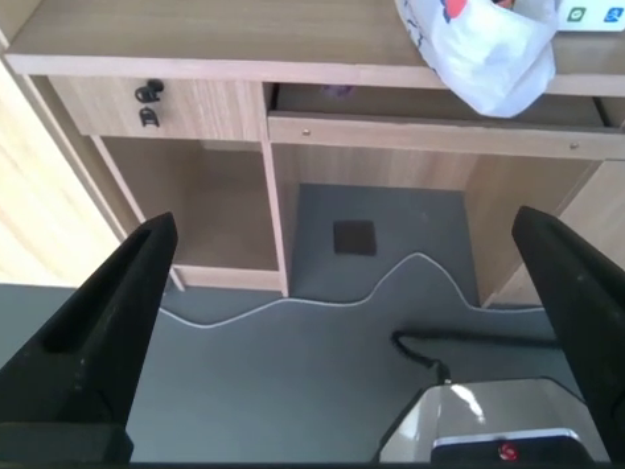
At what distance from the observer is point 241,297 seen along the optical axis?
111.8 cm

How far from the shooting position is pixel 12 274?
3.382 ft

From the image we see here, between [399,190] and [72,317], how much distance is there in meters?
1.263

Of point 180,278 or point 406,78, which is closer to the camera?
point 406,78

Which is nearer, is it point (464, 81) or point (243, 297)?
point (464, 81)

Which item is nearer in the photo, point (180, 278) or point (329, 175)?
point (180, 278)

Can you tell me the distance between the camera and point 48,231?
33.85 inches

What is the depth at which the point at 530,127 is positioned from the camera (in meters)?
0.608

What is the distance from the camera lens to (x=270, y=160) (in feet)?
2.302

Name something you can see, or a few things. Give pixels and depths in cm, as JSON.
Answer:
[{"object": "bag", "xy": [488, 50], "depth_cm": 42.7}]

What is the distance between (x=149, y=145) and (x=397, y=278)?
68.0 centimetres

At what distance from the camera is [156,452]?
91.0 centimetres

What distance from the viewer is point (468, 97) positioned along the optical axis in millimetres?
463

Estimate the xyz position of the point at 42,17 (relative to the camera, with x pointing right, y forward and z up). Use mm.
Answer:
(-357, 570, 287)

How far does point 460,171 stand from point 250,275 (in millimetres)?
656

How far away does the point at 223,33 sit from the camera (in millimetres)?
552

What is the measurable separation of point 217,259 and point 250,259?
79mm

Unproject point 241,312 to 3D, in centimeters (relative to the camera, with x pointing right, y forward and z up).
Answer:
(-18.1, 109.4, -19.9)
